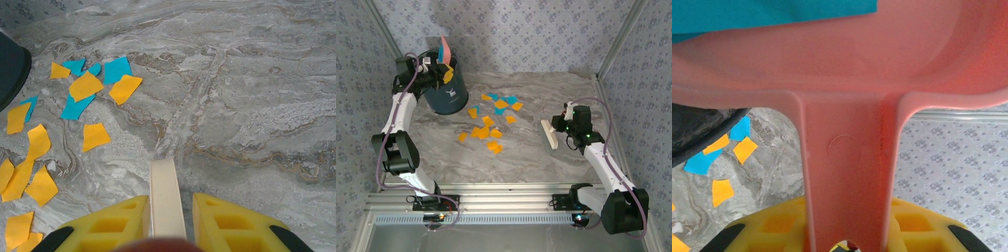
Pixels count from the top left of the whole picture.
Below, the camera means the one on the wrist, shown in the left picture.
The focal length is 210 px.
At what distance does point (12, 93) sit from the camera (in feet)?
1.495

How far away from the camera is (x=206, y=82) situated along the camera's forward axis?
1.006ft

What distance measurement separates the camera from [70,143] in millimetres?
348

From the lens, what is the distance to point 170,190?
0.156 m

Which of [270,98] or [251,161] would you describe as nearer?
[251,161]

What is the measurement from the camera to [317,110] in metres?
0.239

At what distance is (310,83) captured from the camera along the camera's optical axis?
255 mm

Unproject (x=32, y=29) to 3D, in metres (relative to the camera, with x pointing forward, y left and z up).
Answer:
(0.571, 0.384, 0.272)

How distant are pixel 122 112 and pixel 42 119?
182 millimetres

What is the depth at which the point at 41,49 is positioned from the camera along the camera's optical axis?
511 millimetres

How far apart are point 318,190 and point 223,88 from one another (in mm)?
166

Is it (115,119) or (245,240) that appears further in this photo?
(115,119)

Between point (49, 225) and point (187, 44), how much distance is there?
0.356 metres

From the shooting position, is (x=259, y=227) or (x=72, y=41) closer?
(x=259, y=227)

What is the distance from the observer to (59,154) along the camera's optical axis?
1.138 ft

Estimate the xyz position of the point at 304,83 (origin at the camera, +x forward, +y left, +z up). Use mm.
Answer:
(257, -172, 55)

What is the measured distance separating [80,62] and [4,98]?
0.192m
